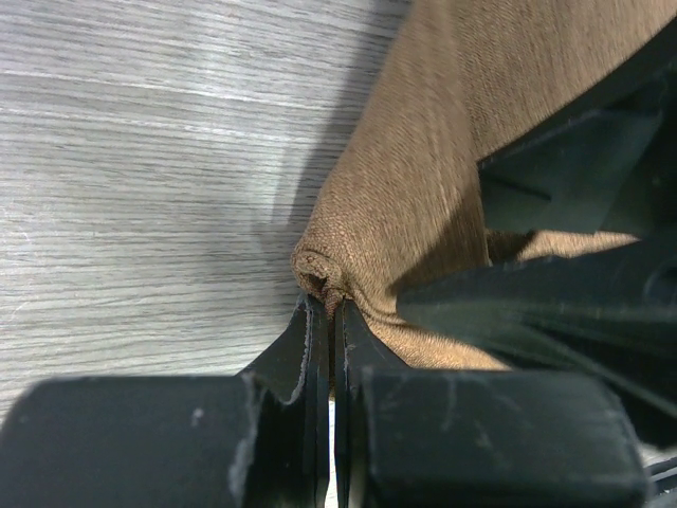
**Estimate how far from the lens pixel column 509, row 206 is.**
In camera coordinates, pixel column 509, row 206 has a depth of 15 cm.

**Pixel column 508, row 386 or pixel column 40, row 161, which one's closer?**
Between pixel column 40, row 161 and pixel column 508, row 386, the one that comes first in depth is pixel column 508, row 386.

**Please report how much more distance separates the camera from pixel column 379, row 305 than from pixel column 142, row 199.**
Pixel column 379, row 305 is farther from the camera than pixel column 142, row 199 by 2 cm.

**In this picture, how far from the camera is pixel column 203, row 167?**
In camera coordinates, pixel column 203, row 167 has a depth of 13 cm.

